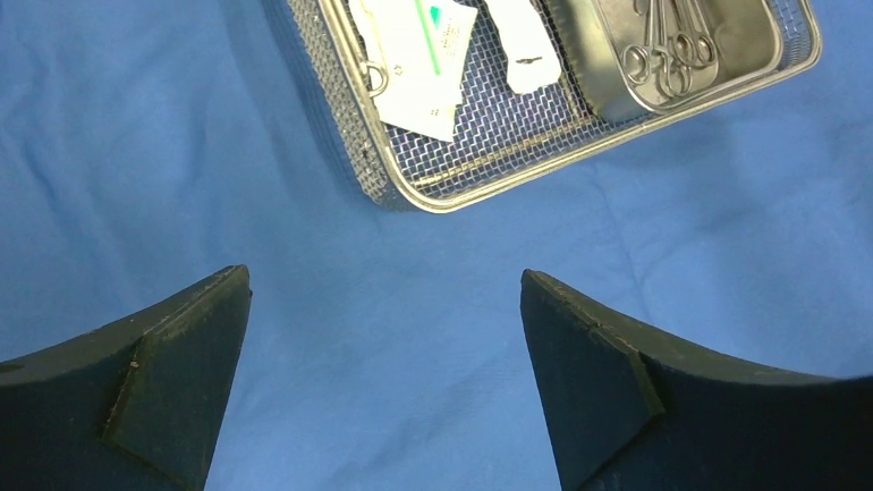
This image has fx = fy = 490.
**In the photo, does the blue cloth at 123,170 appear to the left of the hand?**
yes

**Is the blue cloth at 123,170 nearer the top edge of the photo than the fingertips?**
Yes.

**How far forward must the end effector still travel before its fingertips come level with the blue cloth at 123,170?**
In the pointing direction, the distance still to close between the jaws and the blue cloth at 123,170 is 3.8 in.

